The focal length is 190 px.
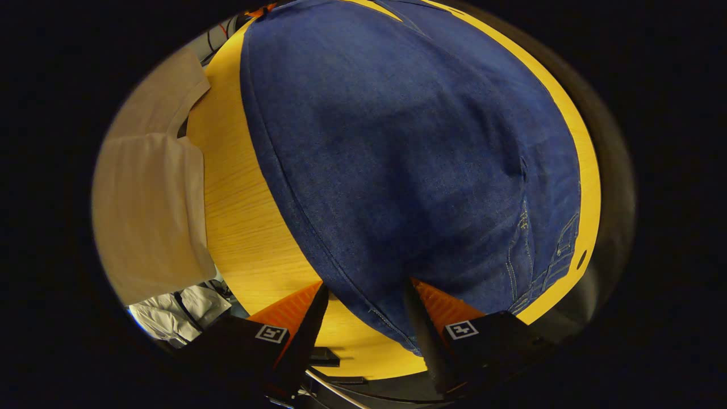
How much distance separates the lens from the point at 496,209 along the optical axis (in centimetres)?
10.4

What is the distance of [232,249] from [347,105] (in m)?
0.15

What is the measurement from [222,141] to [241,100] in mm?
41

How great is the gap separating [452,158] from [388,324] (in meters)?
0.15

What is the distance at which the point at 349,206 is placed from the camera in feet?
0.35

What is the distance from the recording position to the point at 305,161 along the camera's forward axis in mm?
104

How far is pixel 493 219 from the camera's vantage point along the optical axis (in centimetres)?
10.6

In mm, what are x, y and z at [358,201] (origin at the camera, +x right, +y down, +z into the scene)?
(-3, -5, 108)

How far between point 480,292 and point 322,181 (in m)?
0.16

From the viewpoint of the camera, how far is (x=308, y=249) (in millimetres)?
112

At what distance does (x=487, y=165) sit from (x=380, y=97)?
87 millimetres

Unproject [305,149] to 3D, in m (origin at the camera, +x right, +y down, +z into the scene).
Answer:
(-0.036, -0.042, 0.103)

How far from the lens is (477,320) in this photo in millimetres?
59

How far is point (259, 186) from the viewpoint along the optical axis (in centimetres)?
10.8

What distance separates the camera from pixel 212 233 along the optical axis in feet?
0.38

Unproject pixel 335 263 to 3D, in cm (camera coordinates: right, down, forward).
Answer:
(-1.8, 4.0, 11.3)

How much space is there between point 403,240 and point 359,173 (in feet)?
0.18

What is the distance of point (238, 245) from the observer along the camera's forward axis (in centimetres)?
11.7
